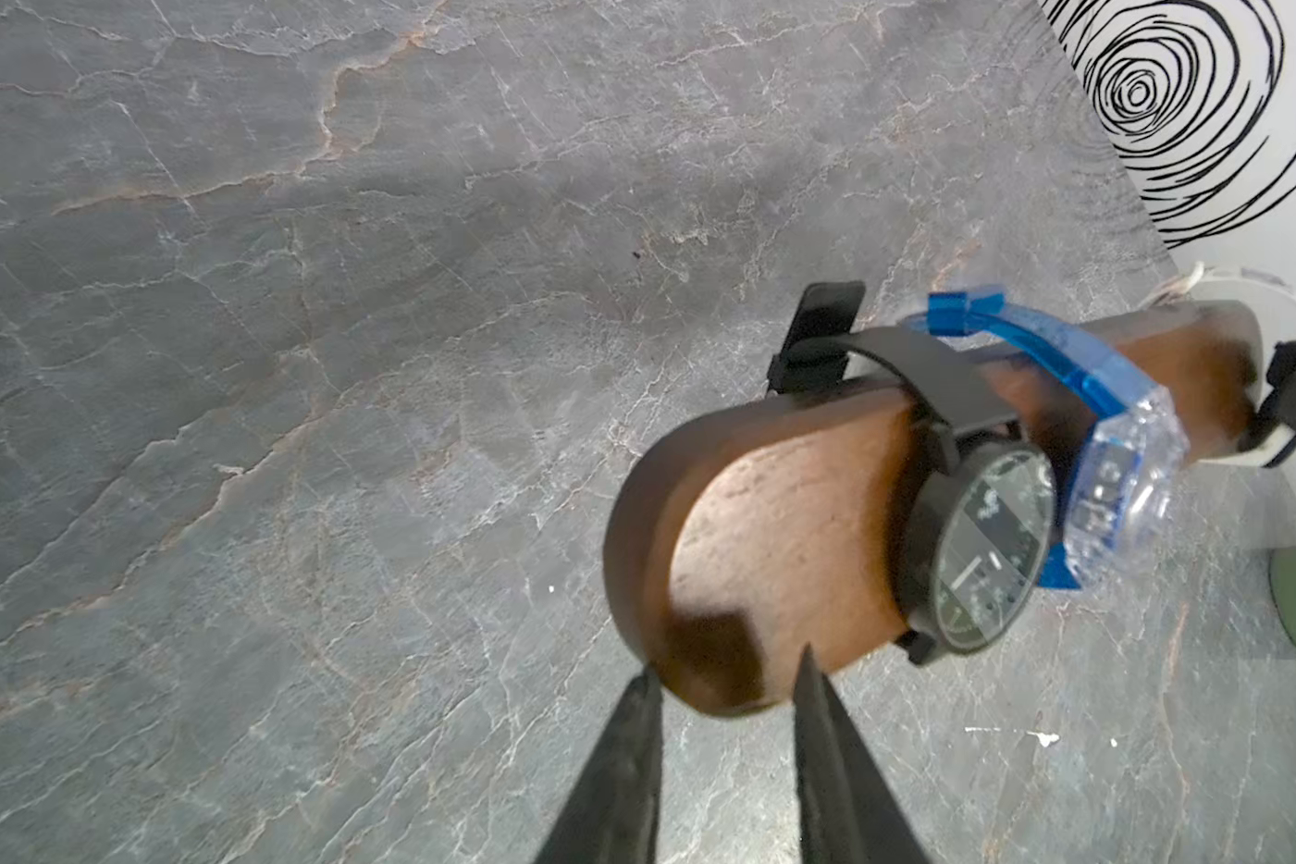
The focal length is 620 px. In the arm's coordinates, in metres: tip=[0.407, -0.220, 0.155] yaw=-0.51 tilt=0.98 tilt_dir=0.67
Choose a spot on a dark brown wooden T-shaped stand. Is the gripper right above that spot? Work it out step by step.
Dark brown wooden T-shaped stand: at (765, 501)
Spot straight below the gripper: (723, 699)
Error right in the picture ≈ 0.001 m
Error up in the picture ≈ 0.027 m
Picture right, in the arm's axes = (cos(yaw), sin(yaw)) = (cos(-0.51), sin(-0.51)) = (0.873, -0.488)
Picture up, in the arm's axes = (-sin(yaw), cos(yaw)) = (0.488, 0.873)
Move = error right * picture right + error up * picture up = 0.001 * (0.873, -0.488) + 0.027 * (0.488, 0.873) = (0.014, 0.023) m
Goal = tip + move = (0.407, -0.220) + (0.014, 0.023) = (0.421, -0.197) m
Distance to move = sqrt(0.014^2 + 0.023^2) = 0.027 m
Lined up (within 0.02 m)? 0.027 >= 0.02, so no
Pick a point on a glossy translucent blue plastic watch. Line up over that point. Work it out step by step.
Glossy translucent blue plastic watch: at (1117, 494)
Spot straight below the gripper: (723, 699)
Error right in the picture ≈ 0.084 m
Error up in the picture ≈ 0.034 m
Picture right, in the arm's axes = (cos(yaw), sin(yaw)) = (cos(-0.51), sin(-0.51)) = (0.873, -0.488)
Picture up, in the arm's axes = (-sin(yaw), cos(yaw)) = (0.488, 0.873)
Move = error right * picture right + error up * picture up = 0.084 * (0.873, -0.488) + 0.034 * (0.488, 0.873) = (0.090, -0.011) m
Goal = tip + move = (0.407, -0.220) + (0.090, -0.011) = (0.497, -0.231) m
Distance to move = sqrt(0.090^2 + (-0.011)^2) = 0.091 m
Lined up already (within 0.02 m)? 0.091 >= 0.02, so no
